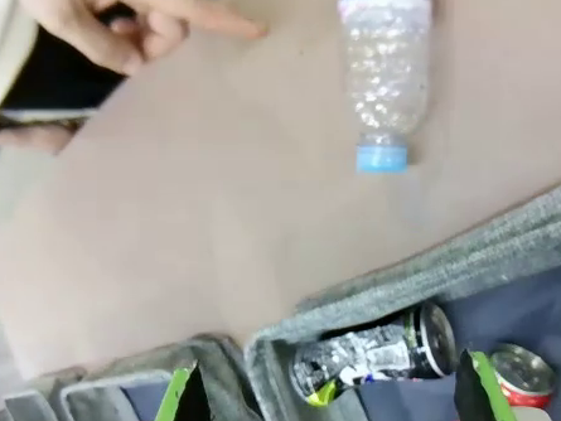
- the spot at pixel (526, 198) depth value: 0.263 m.
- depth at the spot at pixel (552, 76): 0.243 m.
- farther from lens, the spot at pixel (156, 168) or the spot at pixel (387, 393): The spot at pixel (156, 168).
